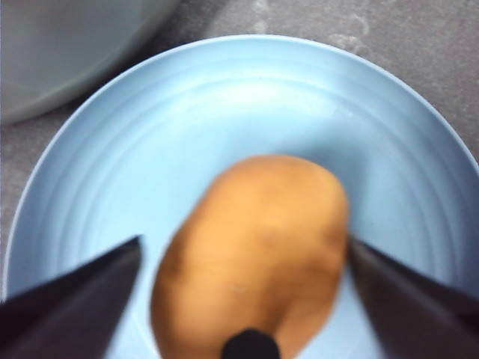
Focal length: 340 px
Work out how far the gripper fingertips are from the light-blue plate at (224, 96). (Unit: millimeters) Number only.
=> 75
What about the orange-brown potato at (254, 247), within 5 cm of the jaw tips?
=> Yes
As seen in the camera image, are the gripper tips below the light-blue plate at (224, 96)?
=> Yes
